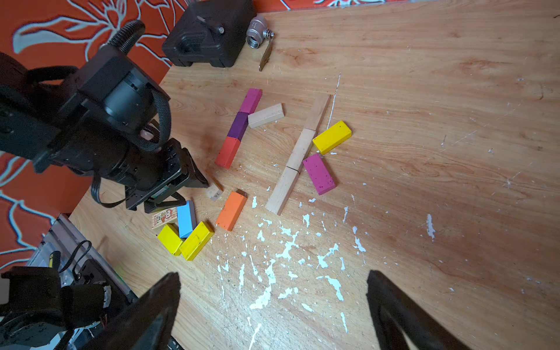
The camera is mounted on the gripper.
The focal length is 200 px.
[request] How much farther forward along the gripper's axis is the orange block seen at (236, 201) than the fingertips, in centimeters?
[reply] About 22.7 centimeters.
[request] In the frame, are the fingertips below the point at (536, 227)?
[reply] Yes.
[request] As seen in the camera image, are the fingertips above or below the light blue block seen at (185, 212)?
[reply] In the camera image, the fingertips are below the light blue block seen at (185, 212).
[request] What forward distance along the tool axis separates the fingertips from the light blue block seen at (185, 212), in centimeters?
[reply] 24.0 centimeters from the fingertips.
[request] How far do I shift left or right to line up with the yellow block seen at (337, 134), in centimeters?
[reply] That's 10.4 centimeters to the right.
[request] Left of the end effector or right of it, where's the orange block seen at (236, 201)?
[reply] Left, that's it.
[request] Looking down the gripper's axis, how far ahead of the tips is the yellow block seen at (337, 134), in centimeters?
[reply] Close to 26.1 centimeters.
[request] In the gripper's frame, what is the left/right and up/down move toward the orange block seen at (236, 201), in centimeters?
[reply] It's 7.0 centimeters to the left and 11.3 centimeters down in the gripper's frame.
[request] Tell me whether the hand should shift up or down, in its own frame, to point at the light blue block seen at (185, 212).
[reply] Shift down.
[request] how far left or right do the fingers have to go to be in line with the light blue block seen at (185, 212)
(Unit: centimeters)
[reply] From here, 17.3 centimeters to the left.
